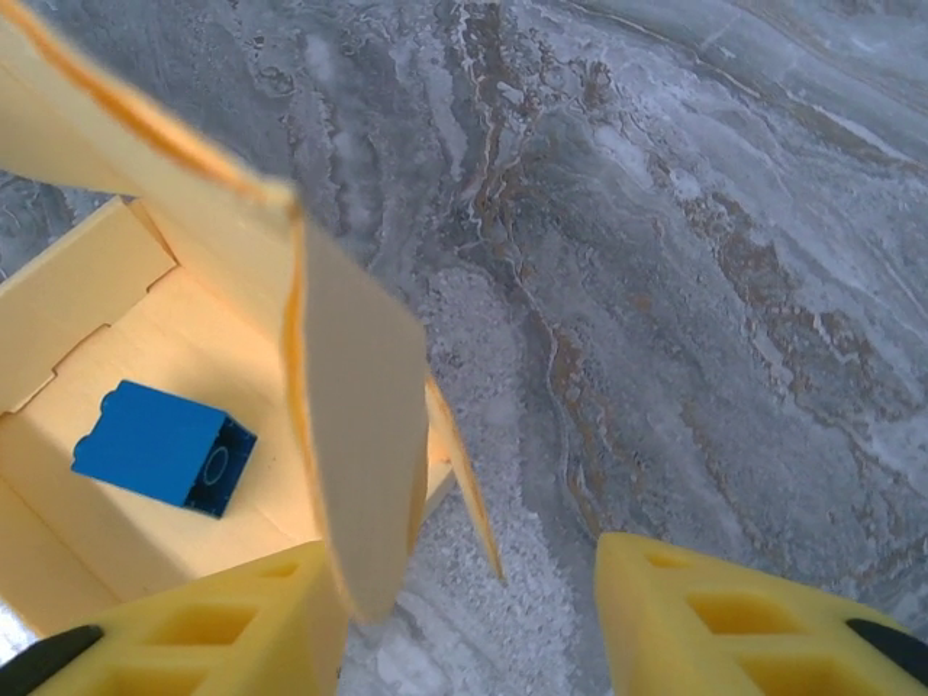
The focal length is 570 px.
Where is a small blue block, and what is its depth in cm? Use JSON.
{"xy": [168, 448], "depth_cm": 17.5}
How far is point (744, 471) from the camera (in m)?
0.21
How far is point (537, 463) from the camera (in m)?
0.21
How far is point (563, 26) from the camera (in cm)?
29.1
